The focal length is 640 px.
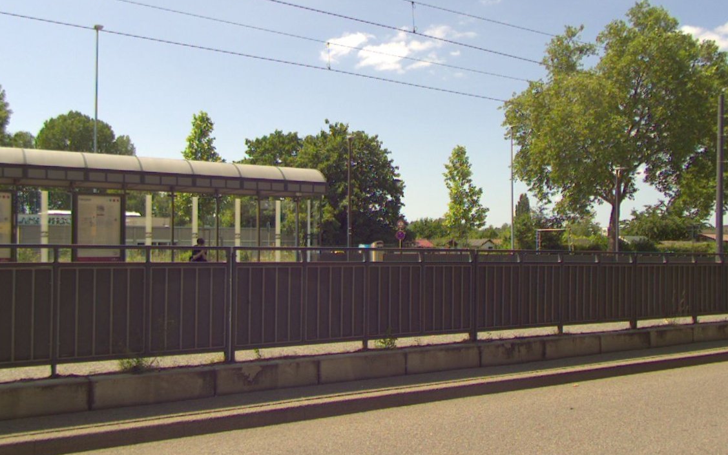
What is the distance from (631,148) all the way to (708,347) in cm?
4591

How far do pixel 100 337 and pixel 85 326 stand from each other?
0.17 m

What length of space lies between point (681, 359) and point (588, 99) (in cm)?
3986

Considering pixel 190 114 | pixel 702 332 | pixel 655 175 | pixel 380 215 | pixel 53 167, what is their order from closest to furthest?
pixel 702 332 < pixel 53 167 < pixel 190 114 < pixel 655 175 < pixel 380 215

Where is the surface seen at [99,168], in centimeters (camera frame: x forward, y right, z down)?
(1500, -649, -139)

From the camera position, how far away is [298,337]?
18.9 feet

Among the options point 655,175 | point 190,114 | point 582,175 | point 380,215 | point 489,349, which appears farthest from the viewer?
point 380,215

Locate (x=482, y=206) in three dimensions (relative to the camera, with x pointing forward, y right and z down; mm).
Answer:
(45820, 8221, -1403)

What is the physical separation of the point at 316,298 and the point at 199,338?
1202 millimetres

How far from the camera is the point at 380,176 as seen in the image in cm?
7306

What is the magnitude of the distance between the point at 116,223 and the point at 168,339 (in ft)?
43.0

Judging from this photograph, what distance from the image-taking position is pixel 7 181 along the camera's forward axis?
50.4ft

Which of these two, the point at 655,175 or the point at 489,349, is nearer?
the point at 489,349

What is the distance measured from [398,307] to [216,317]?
195 cm

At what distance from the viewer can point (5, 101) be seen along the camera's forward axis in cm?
4404

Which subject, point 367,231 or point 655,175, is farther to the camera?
point 367,231

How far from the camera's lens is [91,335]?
185 inches

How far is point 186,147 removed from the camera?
36289mm

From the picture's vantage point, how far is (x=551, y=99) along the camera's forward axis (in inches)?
1798

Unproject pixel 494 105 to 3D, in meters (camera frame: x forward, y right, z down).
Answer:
(54.71, 10.74, -9.76)

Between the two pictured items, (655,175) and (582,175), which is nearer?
(582,175)

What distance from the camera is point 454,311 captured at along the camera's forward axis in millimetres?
6847

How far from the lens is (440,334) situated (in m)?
6.78
